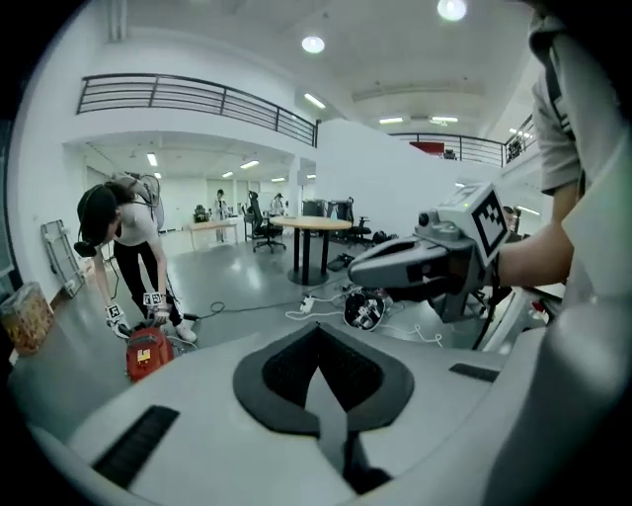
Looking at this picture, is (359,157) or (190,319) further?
(359,157)

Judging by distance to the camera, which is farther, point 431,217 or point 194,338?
point 194,338

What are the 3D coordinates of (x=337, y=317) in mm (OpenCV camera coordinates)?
(198, 609, 1277)

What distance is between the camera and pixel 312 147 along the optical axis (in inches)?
168.71

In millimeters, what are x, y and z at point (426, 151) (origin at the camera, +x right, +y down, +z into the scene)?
(3649, -3260, 3724)

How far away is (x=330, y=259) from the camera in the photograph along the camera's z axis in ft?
8.716

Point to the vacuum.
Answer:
(148, 353)

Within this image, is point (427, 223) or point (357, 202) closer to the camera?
point (427, 223)

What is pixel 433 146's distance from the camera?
3539 mm

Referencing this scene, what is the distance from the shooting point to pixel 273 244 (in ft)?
10.902

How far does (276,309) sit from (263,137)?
383.4 centimetres

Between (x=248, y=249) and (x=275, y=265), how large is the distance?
40.91 inches

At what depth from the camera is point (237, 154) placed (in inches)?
141.53

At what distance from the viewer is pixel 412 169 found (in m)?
2.946

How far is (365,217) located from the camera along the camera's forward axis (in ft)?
11.245

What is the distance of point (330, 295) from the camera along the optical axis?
162.4 centimetres

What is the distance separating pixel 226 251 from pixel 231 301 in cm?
178.5

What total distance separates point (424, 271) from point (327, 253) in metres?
1.916
